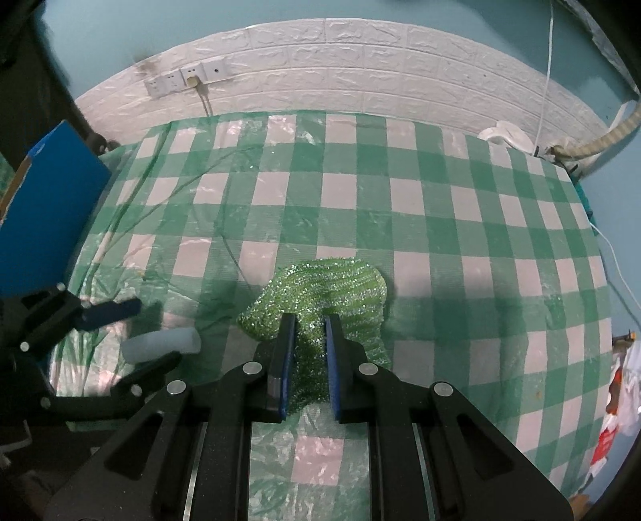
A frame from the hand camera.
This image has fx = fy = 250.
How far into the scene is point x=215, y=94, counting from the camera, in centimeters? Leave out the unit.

61.2

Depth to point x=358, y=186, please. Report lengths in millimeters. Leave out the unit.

202

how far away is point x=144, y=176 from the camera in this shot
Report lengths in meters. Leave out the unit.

0.218

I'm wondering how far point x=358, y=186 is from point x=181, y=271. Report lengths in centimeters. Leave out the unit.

16.4

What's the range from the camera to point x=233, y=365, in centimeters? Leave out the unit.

15.3

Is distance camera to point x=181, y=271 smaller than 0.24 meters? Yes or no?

yes

